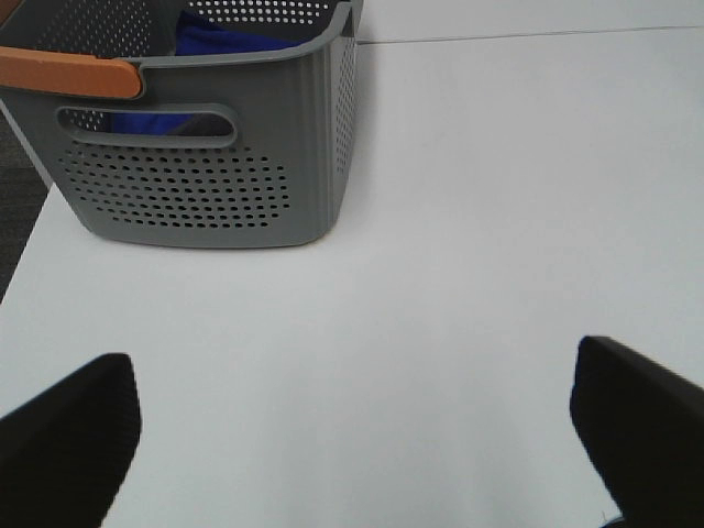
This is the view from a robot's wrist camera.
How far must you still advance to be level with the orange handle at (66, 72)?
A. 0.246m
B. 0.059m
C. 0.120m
A. 0.246m

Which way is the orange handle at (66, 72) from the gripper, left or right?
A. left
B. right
A. left

